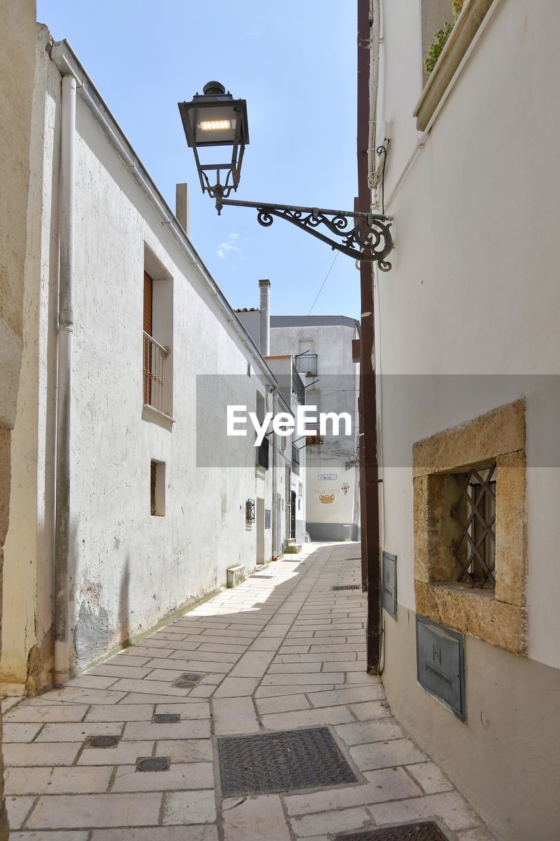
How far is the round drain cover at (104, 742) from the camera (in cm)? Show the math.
Endpoints: (86, 742), (118, 742)
Actual size ≈ 19.0 cm
Size in pixels = 118 − 86 = 32 px
Focal length ≈ 680 px
Distance from the camera = focal length × actual size / size in pixels = 680 × 19.0 / 32 = 403.8 cm
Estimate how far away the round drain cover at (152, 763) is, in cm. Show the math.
Endpoints: (135, 765), (170, 763)
Actual size ≈ 18.2 cm
Size in pixels = √((170 − 135)² + (765 − 763)²) = 35 px
Distance from the camera = focal length × actual size / size in pixels = 680 × 18.2 / 35 = 353.6 cm
